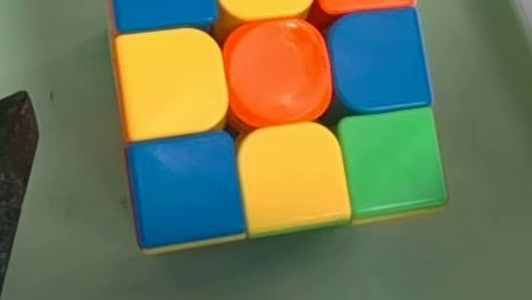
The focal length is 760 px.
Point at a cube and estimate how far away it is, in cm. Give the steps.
Pixel: (273, 81)
Edge pixels: (118, 96), (425, 52)
Apparent span = sqrt((425 - 118)^2 + (96 - 52)^2) = 310 px
True span: about 5.6 cm
Depth = focal length * true span / apparent span = 760 * 5.6 / 310 = 13.7 cm
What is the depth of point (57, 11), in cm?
18.3
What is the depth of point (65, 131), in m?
0.179
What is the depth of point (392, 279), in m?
0.189
